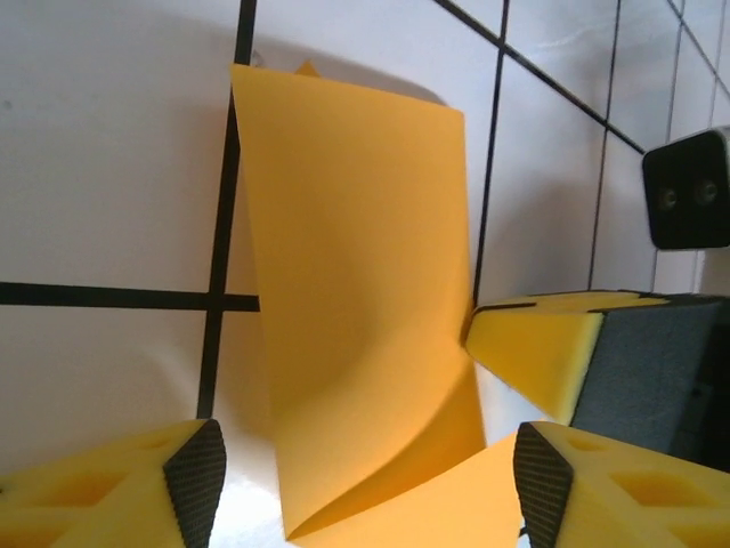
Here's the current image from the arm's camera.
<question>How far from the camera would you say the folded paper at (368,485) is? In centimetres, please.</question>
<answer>Roughly 13.6 cm.</answer>
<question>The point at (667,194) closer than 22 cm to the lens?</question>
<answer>yes</answer>
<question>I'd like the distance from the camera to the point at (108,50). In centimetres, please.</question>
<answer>8.5 cm.</answer>
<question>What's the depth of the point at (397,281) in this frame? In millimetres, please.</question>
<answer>Depth: 134 mm.</answer>
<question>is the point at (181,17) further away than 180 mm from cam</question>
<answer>no</answer>
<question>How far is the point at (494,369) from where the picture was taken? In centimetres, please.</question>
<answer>14.6 cm.</answer>
